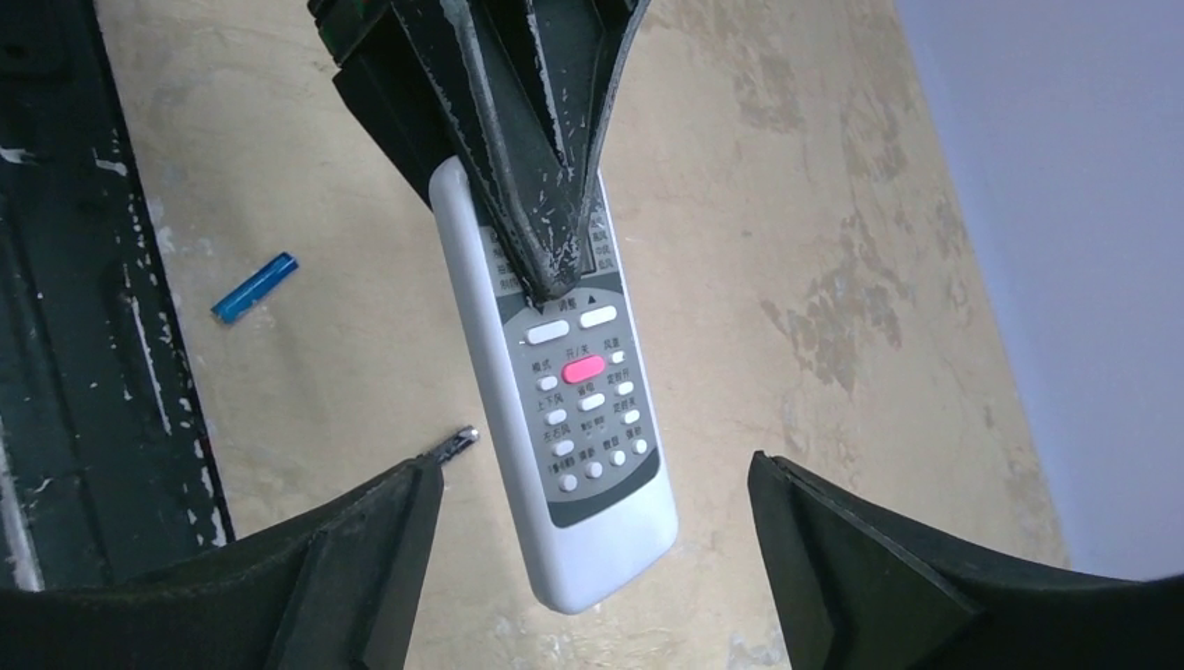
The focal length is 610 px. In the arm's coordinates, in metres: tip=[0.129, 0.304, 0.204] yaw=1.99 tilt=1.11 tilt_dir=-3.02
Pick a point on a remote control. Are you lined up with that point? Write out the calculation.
Remote control: at (580, 420)
Spot straight below the gripper: (556, 453)
Gap right in the image ≈ 0.007 m
Gap up in the image ≈ 0.009 m
Image right, in the arm's axes = (cos(yaw), sin(yaw)) = (cos(1.99), sin(1.99)) = (-0.407, 0.913)
Image up, in the arm's axes = (-sin(yaw), cos(yaw)) = (-0.913, -0.407)
Move = gap right × image right + gap up × image up = 0.007 × (-0.407, 0.913) + 0.009 × (-0.913, -0.407) = (-0.011, 0.003) m
Target = tip + move = (0.129, 0.304) + (-0.011, 0.003) = (0.118, 0.307) m
Distance to move = √((-0.011)² + 0.003²) = 0.011 m
Lined up (within 0.02 m)? 0.011 < 0.02, so yes
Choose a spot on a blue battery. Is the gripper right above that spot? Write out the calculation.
Blue battery: at (254, 286)
Spot straight below the gripper: (556, 453)
Gap right in the image ≈ -0.078 m
Gap up in the image ≈ 0.080 m
Image right, in the arm's axes = (cos(yaw), sin(yaw)) = (cos(1.99), sin(1.99)) = (-0.407, 0.913)
Image up, in the arm's axes = (-sin(yaw), cos(yaw)) = (-0.913, -0.407)
Move = gap right × image right + gap up × image up = -0.078 × (-0.407, 0.913) + 0.080 × (-0.913, -0.407) = (-0.041, -0.104) m
Target = tip + move = (0.129, 0.304) + (-0.041, -0.104) = (0.088, 0.200) m
Distance to move = √((-0.041)² + (-0.104)²) = 0.112 m
Lined up (within 0.02 m)? 0.112 ≥ 0.02, so no
